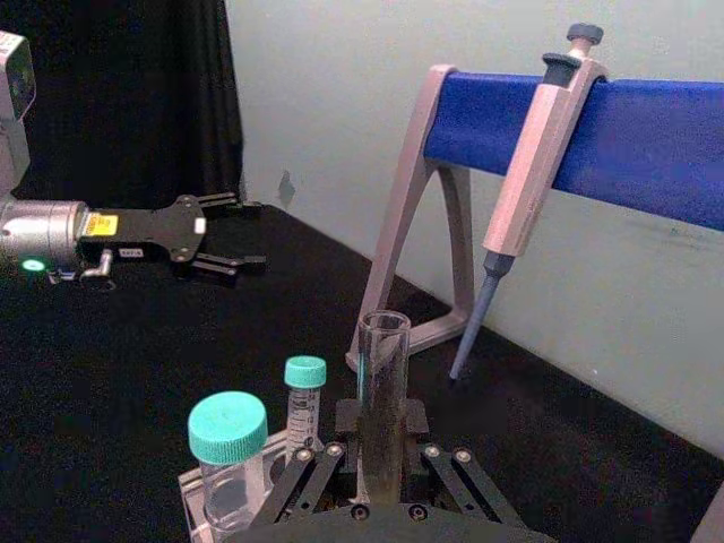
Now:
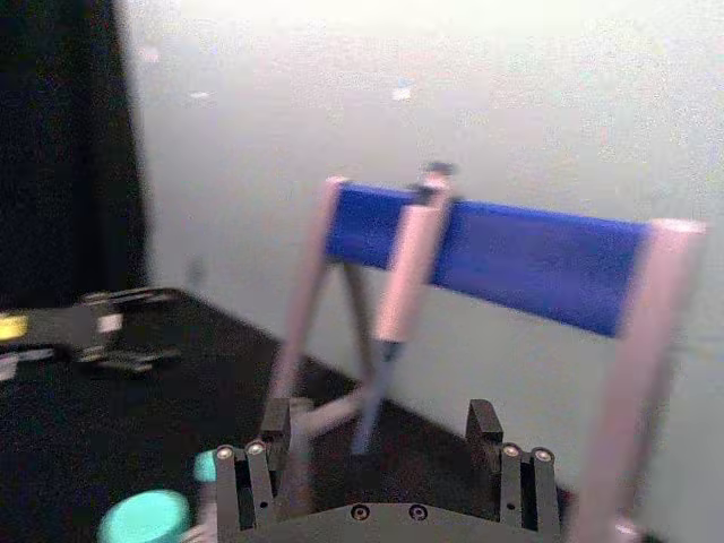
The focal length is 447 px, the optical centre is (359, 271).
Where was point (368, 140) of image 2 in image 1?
[479, 25]
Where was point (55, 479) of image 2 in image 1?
[158, 372]
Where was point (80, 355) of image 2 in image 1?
[171, 256]
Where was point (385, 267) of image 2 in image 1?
[495, 170]
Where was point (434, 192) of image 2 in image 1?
[574, 68]
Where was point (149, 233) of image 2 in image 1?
[242, 148]
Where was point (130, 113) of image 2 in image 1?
[221, 19]
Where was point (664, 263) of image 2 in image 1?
out of view
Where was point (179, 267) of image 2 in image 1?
[268, 185]
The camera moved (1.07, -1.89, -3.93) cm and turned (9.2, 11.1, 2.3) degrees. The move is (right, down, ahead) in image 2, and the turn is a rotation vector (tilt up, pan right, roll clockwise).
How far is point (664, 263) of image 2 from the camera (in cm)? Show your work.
Same point in image 1: out of view, so can't triangulate
Depth by eye ≈ 23.8 cm
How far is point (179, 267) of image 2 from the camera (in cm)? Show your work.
Same point in image 1: (268, 185)
Lens distortion: small
Without the rotation = (268, 185) rotated by (-9.2, -11.1, -2.3) degrees = (173, 261)
Parallax in x = 173 − 179 = -6 px, too small to triangulate
Depth by eye ≈ 91.8 cm
